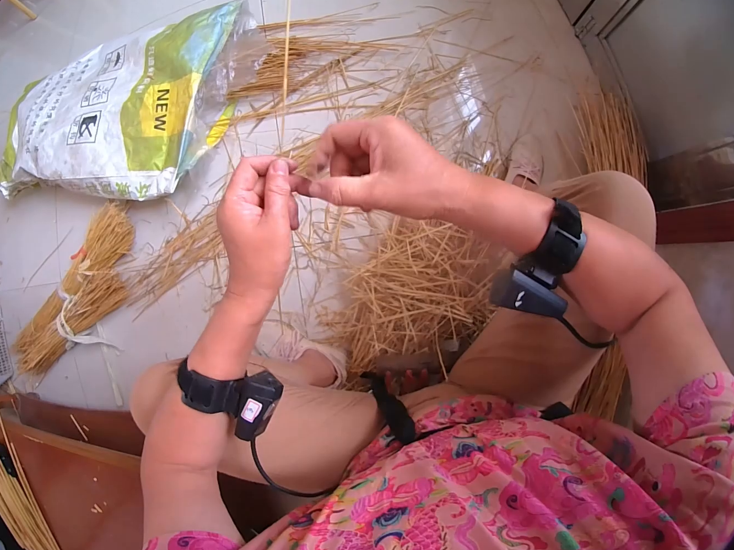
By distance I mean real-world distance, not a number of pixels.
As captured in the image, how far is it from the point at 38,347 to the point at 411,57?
135.4cm

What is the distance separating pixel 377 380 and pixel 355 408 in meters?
0.091

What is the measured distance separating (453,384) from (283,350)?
0.354 meters

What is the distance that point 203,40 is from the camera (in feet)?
1.870

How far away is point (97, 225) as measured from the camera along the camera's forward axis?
64.3cm

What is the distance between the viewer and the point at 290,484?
41.0 centimetres

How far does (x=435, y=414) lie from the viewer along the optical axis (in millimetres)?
391

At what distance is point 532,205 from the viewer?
23.3cm

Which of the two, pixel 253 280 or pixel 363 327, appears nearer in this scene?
pixel 253 280

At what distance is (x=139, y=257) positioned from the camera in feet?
2.344

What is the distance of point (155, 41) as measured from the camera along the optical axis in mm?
568

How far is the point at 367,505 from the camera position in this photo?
0.238m

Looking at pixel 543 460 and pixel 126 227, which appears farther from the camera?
pixel 126 227

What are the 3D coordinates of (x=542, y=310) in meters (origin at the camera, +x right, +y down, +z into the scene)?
(0.151, 0.032, 0.261)

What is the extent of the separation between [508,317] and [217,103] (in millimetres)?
721

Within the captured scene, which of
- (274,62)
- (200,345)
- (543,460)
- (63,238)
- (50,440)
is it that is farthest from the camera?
(63,238)

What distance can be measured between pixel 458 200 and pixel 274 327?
1.854 feet

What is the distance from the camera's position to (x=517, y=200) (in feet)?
0.762

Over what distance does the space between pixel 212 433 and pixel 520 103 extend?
2.909ft

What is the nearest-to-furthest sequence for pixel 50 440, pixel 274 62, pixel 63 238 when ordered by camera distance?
pixel 50 440, pixel 274 62, pixel 63 238

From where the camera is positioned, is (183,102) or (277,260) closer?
(277,260)

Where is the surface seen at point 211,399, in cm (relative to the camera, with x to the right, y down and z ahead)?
(-13.4, 11.5, 26.8)

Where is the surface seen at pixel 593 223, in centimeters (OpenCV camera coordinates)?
(18.6, -3.6, 22.8)
